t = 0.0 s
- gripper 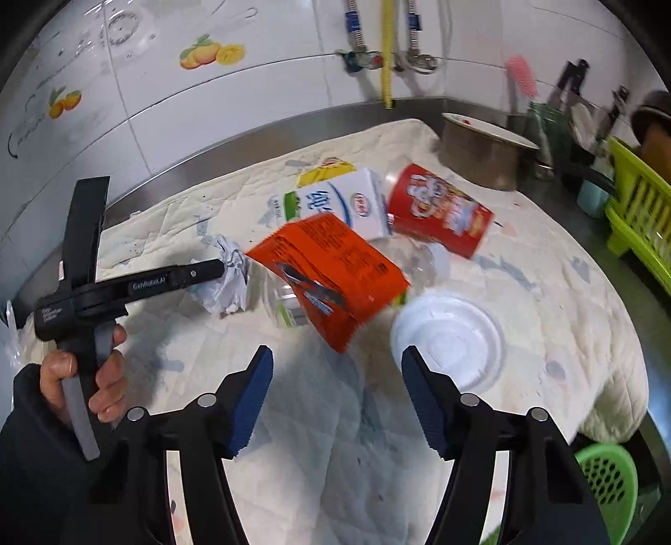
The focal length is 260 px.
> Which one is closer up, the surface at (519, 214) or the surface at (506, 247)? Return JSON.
{"answer": "surface at (506, 247)"}
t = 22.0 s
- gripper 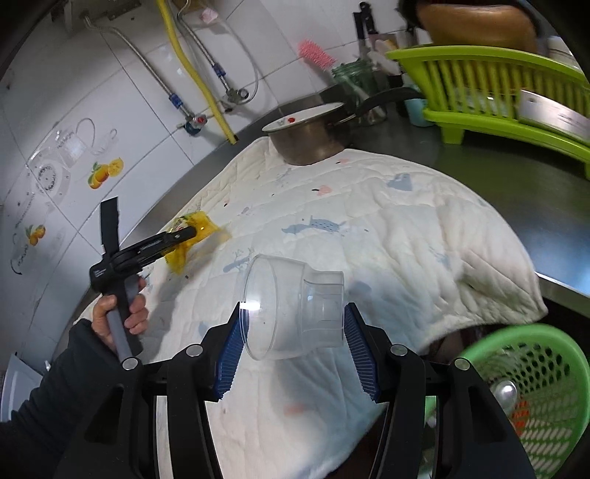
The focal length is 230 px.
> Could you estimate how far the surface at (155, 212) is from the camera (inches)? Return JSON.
{"answer_in": 17.9}
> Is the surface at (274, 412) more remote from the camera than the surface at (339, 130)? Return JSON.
{"answer": false}
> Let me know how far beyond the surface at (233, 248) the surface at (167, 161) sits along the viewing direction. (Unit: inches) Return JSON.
{"answer_in": 3.7}
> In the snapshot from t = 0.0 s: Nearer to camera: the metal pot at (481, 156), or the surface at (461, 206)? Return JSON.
{"answer": "surface at (461, 206)"}
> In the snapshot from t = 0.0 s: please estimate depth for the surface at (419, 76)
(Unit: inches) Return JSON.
{"answer_in": 16.0}
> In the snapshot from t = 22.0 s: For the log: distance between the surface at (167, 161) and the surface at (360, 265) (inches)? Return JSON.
{"answer_in": 19.5}
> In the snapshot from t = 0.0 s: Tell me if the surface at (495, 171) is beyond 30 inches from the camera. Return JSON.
{"answer": false}
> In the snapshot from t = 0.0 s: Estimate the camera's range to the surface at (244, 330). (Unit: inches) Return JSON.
{"answer_in": 9.0}
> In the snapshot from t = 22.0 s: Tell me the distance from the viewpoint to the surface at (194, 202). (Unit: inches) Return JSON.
{"answer_in": 19.7}
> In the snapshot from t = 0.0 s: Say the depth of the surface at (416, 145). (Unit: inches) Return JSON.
{"answer_in": 18.0}
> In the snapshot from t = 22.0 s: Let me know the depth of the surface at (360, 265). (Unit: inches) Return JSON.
{"answer_in": 8.8}
